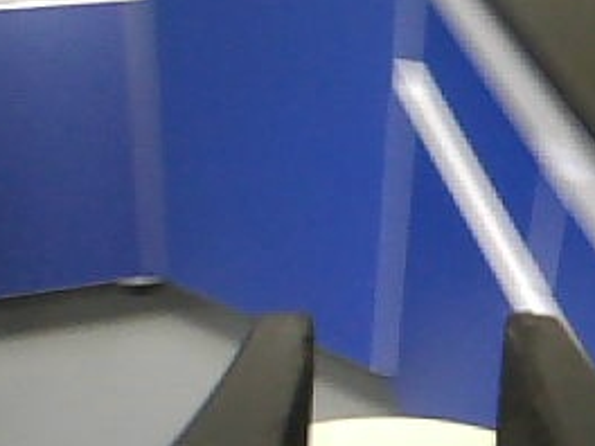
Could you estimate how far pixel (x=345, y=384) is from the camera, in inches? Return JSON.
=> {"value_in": 59.8}
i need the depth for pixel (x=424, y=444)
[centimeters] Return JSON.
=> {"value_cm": 16.9}
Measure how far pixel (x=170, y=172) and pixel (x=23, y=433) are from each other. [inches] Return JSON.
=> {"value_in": 14.9}
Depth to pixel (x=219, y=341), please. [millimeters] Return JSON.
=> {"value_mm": 1623}
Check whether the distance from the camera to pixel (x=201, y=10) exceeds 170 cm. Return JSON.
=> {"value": false}
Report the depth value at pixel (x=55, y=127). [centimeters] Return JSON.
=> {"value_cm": 143.8}
